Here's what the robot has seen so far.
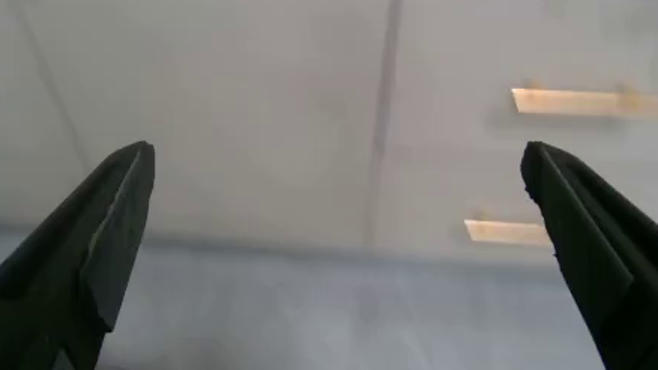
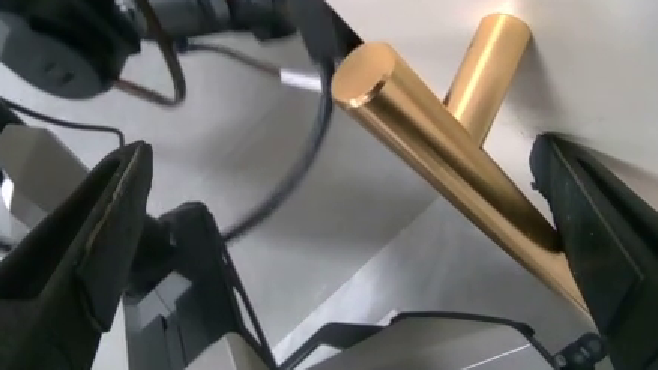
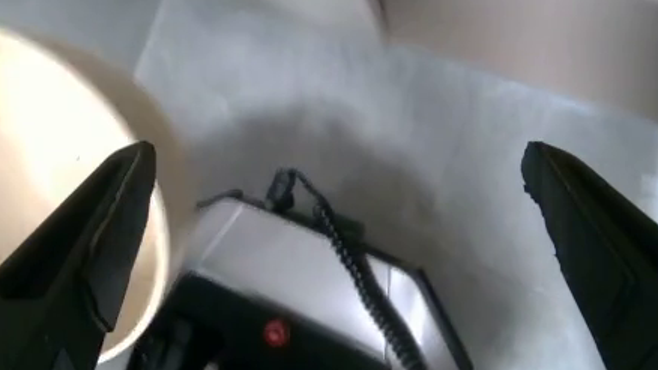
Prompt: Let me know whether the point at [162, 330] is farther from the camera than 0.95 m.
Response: No

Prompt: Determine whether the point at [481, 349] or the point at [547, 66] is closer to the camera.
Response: Closer: the point at [547, 66]

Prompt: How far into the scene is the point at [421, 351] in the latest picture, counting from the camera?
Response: It's roughly 0.527 m from the lens.

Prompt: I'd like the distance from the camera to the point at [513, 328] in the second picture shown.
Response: The depth is 0.707 m.

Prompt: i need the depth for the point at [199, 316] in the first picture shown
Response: Roughly 0.741 m from the viewpoint.

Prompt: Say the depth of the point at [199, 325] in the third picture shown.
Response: Its depth is about 0.593 m.

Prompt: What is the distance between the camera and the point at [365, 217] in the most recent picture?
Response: About 0.784 m.

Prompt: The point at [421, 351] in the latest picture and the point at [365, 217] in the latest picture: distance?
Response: They're about 0.288 m apart.

